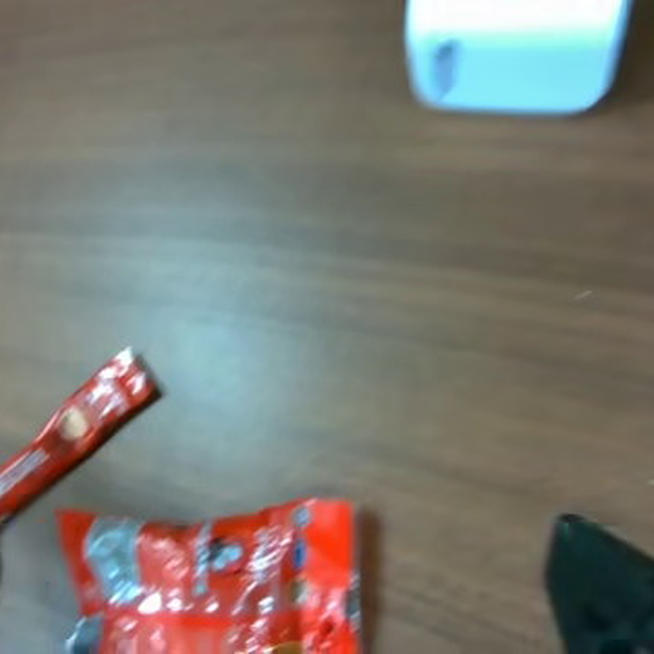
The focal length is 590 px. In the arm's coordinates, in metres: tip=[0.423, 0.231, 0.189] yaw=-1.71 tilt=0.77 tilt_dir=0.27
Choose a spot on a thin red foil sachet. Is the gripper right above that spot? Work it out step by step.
Thin red foil sachet: at (118, 391)
Going straight down, the gripper lands at: (424, 505)
Error right in the image: about -0.169 m
Error up in the image: about 0.060 m
Image right, in the arm's axes = (cos(yaw), sin(yaw)) = (cos(-1.71), sin(-1.71)) = (-0.139, -0.990)
Image up, in the arm's axes = (-sin(yaw), cos(yaw)) = (0.990, -0.139)
Move = error right * image right + error up * image up = -0.169 * (-0.139, -0.990) + 0.060 * (0.990, -0.139) = (0.083, 0.159) m
Target = tip + move = (0.423, 0.231) + (0.083, 0.159) = (0.506, 0.390) m
Distance to move = sqrt(0.083^2 + 0.159^2) = 0.179 m
Lined up (within 0.02 m)? 0.179 >= 0.02, so no
